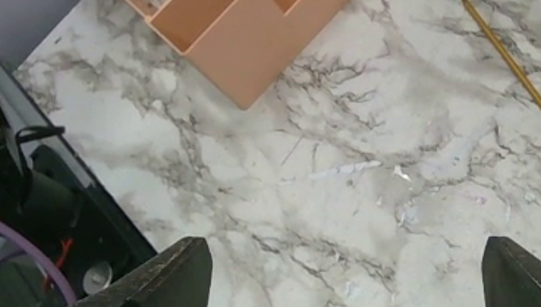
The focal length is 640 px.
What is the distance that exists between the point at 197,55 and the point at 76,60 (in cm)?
27.4

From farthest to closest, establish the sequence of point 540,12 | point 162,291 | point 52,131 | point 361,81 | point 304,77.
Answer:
point 52,131, point 304,77, point 361,81, point 540,12, point 162,291

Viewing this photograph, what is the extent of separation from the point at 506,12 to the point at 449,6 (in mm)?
50

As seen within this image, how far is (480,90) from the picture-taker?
46.0cm

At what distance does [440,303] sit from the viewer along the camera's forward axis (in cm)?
40.5

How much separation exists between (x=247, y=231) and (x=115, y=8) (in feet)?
1.164

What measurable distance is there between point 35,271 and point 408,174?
0.360m

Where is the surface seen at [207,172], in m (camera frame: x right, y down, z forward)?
(-0.052, 0.017, 0.563)

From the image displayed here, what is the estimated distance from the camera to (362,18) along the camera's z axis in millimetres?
550

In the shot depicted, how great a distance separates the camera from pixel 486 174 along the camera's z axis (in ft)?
1.405

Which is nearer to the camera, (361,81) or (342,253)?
(342,253)

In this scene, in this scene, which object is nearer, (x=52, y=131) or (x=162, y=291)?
(x=162, y=291)

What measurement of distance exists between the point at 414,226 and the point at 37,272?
359 mm

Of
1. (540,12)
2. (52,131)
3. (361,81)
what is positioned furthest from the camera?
(52,131)

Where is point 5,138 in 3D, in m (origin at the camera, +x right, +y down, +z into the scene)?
(-0.195, -0.011, 0.511)

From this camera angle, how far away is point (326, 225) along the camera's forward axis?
0.478 meters

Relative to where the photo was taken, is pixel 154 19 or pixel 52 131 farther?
pixel 52 131

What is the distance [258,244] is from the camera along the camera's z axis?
50.2cm

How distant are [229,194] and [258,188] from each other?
0.028 m

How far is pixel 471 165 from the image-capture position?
0.437 meters

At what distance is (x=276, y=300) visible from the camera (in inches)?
18.57

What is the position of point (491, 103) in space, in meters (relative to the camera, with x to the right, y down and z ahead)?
(0.162, -0.037, 0.449)

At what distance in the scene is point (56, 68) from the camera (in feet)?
2.454
